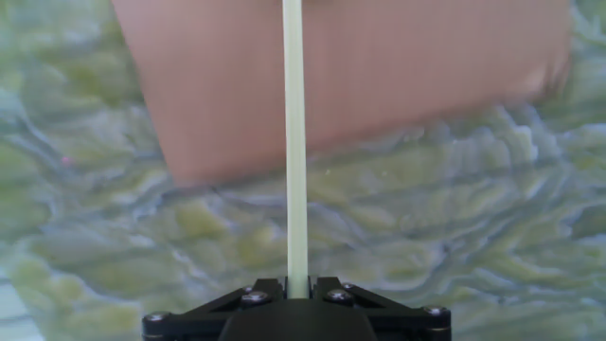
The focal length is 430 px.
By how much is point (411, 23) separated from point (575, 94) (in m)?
0.141

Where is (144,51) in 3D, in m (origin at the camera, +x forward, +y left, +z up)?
(0.342, 0.128, 0.091)

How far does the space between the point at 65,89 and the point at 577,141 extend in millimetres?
416

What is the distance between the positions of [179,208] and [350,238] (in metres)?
0.150

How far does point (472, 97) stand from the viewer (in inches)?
13.30

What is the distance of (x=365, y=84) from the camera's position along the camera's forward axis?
335 mm

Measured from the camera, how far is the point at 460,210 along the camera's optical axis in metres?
0.359

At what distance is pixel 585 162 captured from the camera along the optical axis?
347mm

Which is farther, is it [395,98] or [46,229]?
[46,229]

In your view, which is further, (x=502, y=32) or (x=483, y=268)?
(x=483, y=268)

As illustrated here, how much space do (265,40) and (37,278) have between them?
0.296 m

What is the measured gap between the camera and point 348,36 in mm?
328

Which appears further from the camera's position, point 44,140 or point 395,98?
point 44,140

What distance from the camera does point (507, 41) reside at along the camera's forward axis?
327 millimetres

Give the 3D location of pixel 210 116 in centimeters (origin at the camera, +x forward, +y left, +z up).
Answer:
(34.9, 7.8, 4.0)

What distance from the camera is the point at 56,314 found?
0.395 m

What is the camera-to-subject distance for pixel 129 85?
1.145ft
